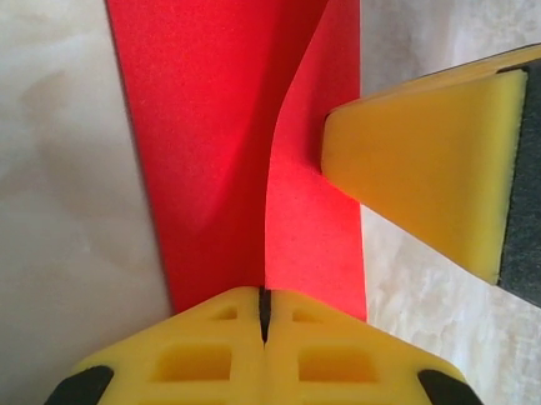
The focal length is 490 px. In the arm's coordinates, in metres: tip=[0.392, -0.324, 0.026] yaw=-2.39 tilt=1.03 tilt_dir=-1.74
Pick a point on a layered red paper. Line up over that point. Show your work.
Layered red paper: at (235, 20)
Going straight down, the gripper lands at: (225, 307)
Error right in the image ≈ -0.003 m
Error up in the image ≈ 0.059 m
Image right, in the arm's axes = (cos(yaw), sin(yaw)) = (cos(-2.39), sin(-2.39)) = (-0.731, -0.683)
Image up, in the arm's axes = (-sin(yaw), cos(yaw)) = (0.683, -0.731)
Move = error right · image right + error up · image up = -0.003 · (-0.731, -0.683) + 0.059 · (0.683, -0.731) = (0.042, -0.041) m
Goal = tip + move = (0.392, -0.324) + (0.042, -0.041) = (0.434, -0.365) m
Distance to move = √(0.042² + (-0.041)²) = 0.059 m
Already lined up (within 0.02 m)? 0.059 ≥ 0.02, so no
